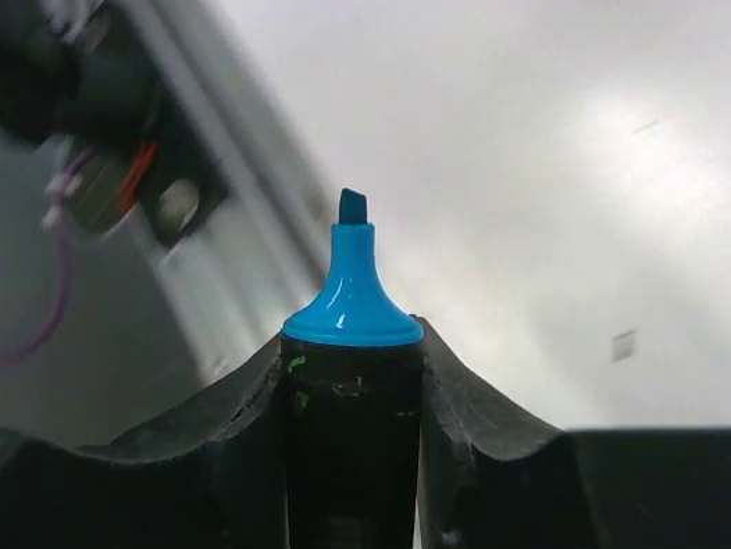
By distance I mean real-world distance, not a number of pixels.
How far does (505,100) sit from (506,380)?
0.128m

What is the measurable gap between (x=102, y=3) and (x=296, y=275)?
0.908ft

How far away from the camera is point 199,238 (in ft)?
1.129

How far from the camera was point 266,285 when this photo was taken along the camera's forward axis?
316 millimetres

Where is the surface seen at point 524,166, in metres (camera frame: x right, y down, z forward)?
(0.072, -0.049, 0.246)

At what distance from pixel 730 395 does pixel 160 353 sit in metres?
0.310

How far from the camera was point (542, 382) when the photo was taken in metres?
0.237

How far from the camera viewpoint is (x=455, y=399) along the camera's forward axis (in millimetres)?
89

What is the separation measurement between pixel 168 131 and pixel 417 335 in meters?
0.307

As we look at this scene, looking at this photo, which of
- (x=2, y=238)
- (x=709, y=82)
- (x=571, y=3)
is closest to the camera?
(x=709, y=82)

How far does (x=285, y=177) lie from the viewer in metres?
0.315

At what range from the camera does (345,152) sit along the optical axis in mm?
295

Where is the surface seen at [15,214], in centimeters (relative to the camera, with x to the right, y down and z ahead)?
(-28.2, -4.8, 44.5)

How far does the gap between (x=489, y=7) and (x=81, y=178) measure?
1.027 ft

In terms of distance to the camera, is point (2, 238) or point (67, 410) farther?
point (2, 238)

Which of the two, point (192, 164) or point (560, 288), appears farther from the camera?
point (192, 164)

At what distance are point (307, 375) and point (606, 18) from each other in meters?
0.216

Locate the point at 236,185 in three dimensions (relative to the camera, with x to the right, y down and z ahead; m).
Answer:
(-0.077, -0.054, 0.332)

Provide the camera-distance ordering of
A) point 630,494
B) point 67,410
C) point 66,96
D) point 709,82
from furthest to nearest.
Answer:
1. point 67,410
2. point 66,96
3. point 709,82
4. point 630,494

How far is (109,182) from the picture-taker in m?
0.389

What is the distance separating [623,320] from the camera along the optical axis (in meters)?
0.222

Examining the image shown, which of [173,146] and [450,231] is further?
[173,146]

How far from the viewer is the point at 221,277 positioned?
333 mm
